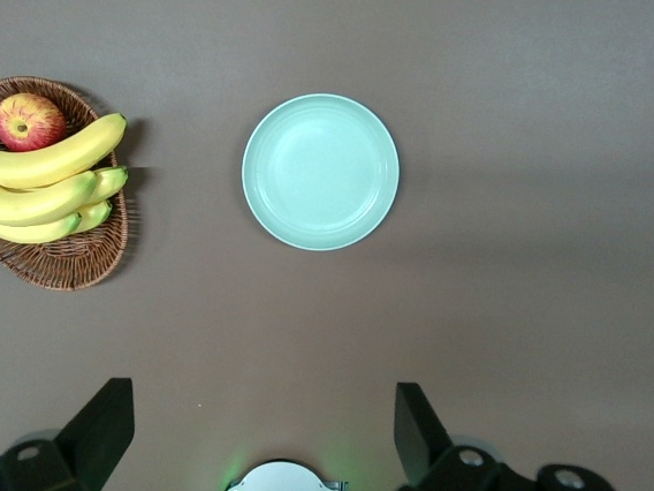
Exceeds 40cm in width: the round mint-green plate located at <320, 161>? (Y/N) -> N
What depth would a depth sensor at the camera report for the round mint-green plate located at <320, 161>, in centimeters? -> 58.1
